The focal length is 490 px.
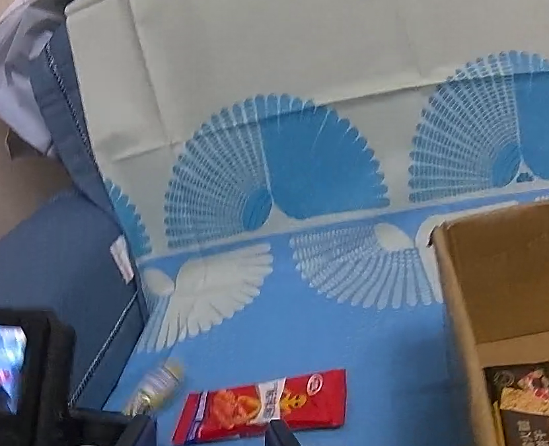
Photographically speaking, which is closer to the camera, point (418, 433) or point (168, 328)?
point (418, 433)

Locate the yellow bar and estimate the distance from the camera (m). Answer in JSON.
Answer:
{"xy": [158, 384], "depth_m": 0.406}

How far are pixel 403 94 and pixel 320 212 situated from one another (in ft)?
0.55

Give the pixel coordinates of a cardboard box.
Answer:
(458, 294)

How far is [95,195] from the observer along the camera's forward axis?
59.6cm

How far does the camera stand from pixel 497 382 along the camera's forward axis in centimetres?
27.2

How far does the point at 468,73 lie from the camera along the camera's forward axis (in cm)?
51.2

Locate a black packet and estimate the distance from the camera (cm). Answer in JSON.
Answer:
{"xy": [537, 433], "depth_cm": 23.0}

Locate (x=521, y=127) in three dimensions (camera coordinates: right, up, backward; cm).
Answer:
(28.6, 12.1, -51.4)

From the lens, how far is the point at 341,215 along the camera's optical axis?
1.871 ft

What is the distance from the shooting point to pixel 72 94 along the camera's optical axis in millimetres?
588

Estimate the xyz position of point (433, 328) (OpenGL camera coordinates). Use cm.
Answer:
(14.0, -8.6, -40.5)

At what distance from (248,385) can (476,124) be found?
1.244ft

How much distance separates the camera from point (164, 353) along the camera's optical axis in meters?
0.50

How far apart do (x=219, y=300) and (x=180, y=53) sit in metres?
0.30

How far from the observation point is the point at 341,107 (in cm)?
54.7

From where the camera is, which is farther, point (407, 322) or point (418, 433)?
point (407, 322)

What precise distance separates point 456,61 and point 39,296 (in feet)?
1.66

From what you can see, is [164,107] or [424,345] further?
[164,107]

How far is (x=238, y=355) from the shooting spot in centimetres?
45.8
